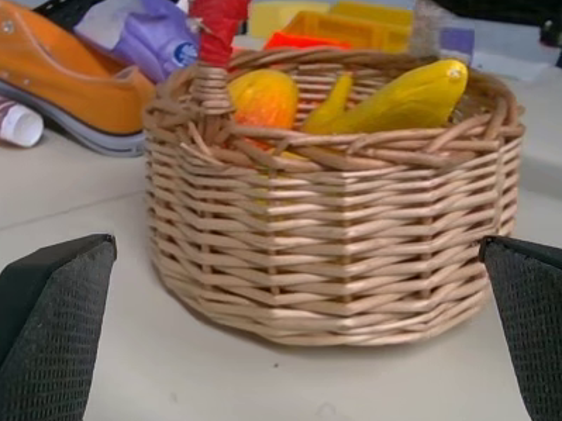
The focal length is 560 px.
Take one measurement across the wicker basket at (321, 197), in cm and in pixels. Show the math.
Physical size ≈ 17.4 cm
Opposite edges: (150, 197), (516, 197)
Size in pixels = 516 - 150 = 366 px
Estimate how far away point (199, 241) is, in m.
0.250
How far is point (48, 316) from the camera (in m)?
0.072
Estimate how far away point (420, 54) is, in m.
0.341
